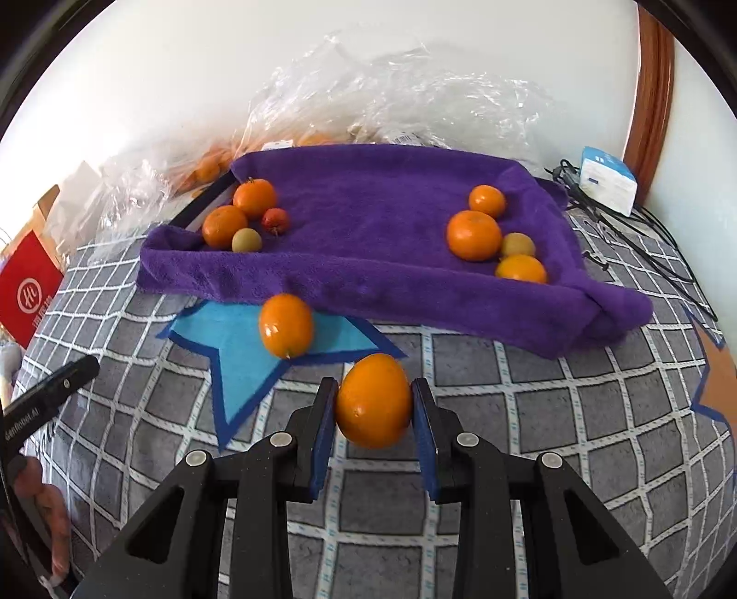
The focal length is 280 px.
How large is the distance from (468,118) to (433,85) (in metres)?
0.067

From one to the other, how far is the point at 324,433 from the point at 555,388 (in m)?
0.126

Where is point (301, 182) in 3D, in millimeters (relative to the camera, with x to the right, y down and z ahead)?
(-82, -147, 287)

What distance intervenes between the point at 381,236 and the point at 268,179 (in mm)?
183

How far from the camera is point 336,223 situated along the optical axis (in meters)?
0.228

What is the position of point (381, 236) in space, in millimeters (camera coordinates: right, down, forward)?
(5, -60, 213)

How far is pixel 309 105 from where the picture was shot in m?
0.320

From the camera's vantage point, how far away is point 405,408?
0.338 ft

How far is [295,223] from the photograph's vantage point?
0.761 feet

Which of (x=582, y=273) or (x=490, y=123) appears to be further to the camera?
(x=490, y=123)

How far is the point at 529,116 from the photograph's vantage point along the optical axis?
10.94 inches

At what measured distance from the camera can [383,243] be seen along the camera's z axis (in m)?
0.207

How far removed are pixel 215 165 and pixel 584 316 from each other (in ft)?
1.574

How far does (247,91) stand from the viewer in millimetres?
328

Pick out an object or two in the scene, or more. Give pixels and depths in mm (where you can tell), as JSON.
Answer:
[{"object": "purple towel", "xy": [369, 198], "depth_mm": 252}, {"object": "small red fruit", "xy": [275, 220], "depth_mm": 212}, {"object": "white box", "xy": [606, 178]}, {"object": "greenish fruit", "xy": [247, 241], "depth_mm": 194}]

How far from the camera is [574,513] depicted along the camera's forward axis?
4.5 centimetres

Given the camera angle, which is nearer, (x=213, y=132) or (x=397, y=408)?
(x=397, y=408)

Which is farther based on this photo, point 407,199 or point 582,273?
point 407,199
